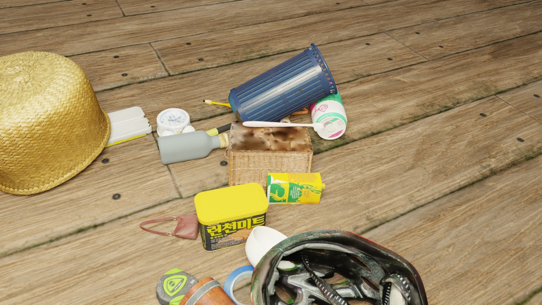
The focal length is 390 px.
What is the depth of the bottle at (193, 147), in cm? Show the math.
Endpoints: (159, 151), (228, 140)
True size: about 16.6 cm
Size in the image = sqrt((228 - 159)^2 + (151 - 140)^2) = 70 px
Depth = focal length * true size / size in the image = 390 * 16.6 / 70 = 92.5 cm
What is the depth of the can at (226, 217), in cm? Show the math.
Endpoints: (198, 220), (268, 206)
True size: about 13.8 cm
Size in the image = sqrt((268 - 198)^2 + (220 - 206)^2) = 71 px
Depth = focal length * true size / size in the image = 390 * 13.8 / 71 = 75.8 cm
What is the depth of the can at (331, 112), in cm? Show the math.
Endpoints: (323, 98), (335, 139)
True size: about 11.5 cm
Size in the image = sqrt((335 - 323)^2 + (139 - 98)^2) = 43 px
Depth = focal length * true size / size in the image = 390 * 11.5 / 43 = 104.3 cm
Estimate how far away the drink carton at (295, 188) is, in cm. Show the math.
Endpoints: (266, 188), (324, 187)
True size: about 12.6 cm
Size in the image = sqrt((324 - 266)^2 + (188 - 187)^2) = 58 px
Depth = focal length * true size / size in the image = 390 * 12.6 / 58 = 84.7 cm
